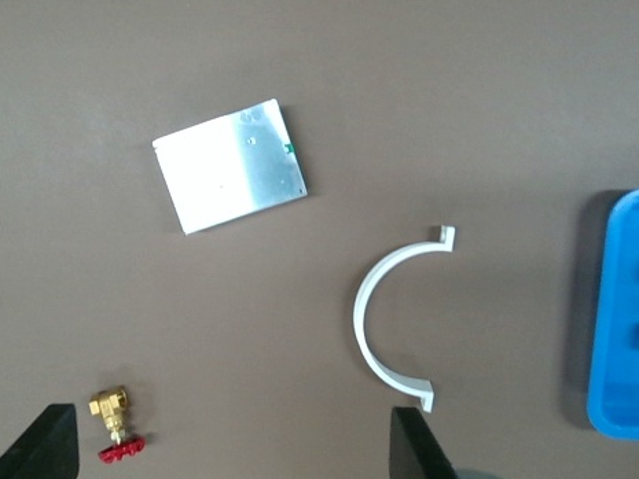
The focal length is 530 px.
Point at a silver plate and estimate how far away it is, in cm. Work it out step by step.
Position in the image: (230, 166)
Opposite edges: (168, 187), (292, 146)
Size in the image = √((292 − 168)² + (187 − 146)²) = 131 px
Real size ≈ 13.0 cm
Distance from the camera = focal length × real size ÷ size in the image = 530 × 13.0 ÷ 131 = 52.6 cm
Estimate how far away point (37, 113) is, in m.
0.568
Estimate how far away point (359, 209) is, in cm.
56.6
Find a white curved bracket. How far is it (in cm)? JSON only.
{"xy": [419, 387], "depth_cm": 56.9}
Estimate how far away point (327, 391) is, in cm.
59.3
